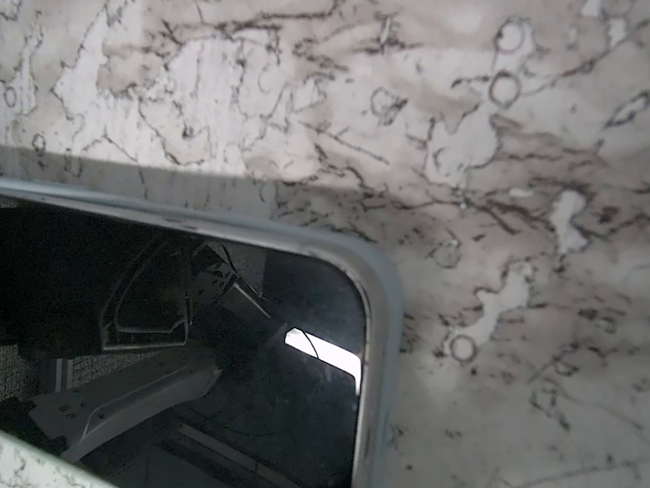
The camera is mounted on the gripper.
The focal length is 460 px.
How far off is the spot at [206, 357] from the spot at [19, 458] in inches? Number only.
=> 4.0
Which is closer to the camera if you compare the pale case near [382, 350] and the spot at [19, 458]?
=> pale case near [382, 350]
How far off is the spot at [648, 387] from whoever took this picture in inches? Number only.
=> 3.1
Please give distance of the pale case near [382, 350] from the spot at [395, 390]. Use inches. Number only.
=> 0.4
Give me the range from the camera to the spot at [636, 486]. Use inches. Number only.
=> 3.2
